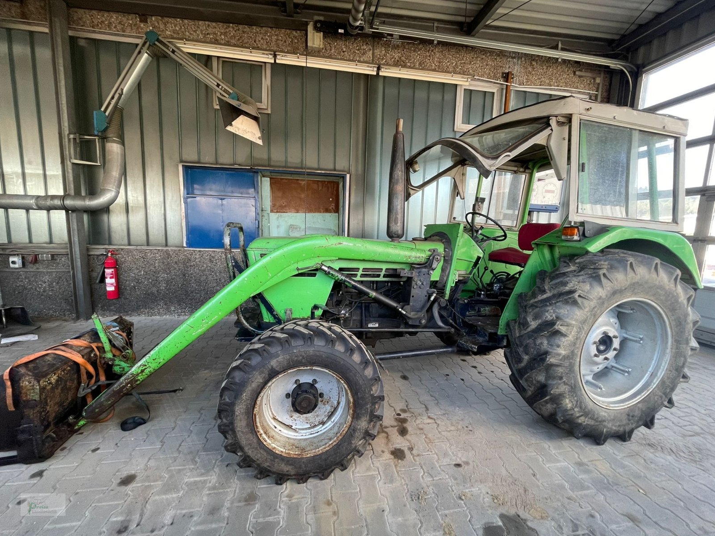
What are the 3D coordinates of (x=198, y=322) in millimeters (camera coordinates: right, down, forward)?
(-967, 330, 1901)

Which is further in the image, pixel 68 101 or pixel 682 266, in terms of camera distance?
pixel 68 101

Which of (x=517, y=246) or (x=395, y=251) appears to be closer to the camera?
(x=395, y=251)

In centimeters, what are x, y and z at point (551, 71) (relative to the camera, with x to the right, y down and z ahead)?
(338, -342, 544)

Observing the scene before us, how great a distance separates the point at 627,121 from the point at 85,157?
6.38 metres

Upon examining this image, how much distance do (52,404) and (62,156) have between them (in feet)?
13.6

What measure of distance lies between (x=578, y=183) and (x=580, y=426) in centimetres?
160

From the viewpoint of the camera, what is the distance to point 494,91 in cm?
537

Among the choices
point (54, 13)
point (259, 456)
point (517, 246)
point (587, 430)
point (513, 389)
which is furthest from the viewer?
point (54, 13)

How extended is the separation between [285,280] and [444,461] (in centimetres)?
156

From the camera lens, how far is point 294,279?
2245 mm

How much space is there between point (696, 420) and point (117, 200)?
7.03 metres

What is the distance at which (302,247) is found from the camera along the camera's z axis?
207cm

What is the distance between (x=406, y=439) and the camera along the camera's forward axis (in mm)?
2134

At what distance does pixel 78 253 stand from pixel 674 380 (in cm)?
670

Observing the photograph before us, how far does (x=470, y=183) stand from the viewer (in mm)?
3250

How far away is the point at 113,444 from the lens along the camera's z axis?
2.03 m

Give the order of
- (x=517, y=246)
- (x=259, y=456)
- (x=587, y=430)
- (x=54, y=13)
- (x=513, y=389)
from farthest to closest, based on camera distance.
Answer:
(x=54, y=13)
(x=517, y=246)
(x=513, y=389)
(x=587, y=430)
(x=259, y=456)

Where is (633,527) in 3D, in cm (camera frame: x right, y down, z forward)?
(135, 127, 152)

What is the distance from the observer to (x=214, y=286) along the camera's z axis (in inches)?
196

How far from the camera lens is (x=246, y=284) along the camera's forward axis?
1957 millimetres

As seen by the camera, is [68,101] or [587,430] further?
[68,101]

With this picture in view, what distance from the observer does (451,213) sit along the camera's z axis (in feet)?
11.1
